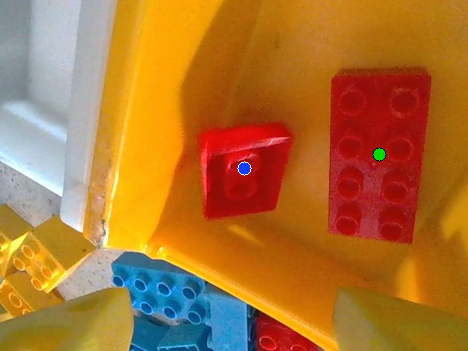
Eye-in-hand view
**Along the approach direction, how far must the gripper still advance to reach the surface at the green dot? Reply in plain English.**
Only counting the approach direction, the surface at the green dot is forward of the fingertip plane by 2.0 inches.

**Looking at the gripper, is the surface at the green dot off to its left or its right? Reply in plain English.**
The lateral correction needed for the surface at the green dot is to the right.

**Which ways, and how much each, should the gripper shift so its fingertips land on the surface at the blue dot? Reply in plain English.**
To bring the fingertips to the surface at the blue dot, the gripper must move 0.2 inches to the right, 0.4 inches up and 2.2 inches forward.

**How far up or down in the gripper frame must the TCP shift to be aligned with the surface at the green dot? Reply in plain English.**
In the wrist view, the vertical jog that puts the tool tip in line with the surface at the green dot is 0.7 inches up.

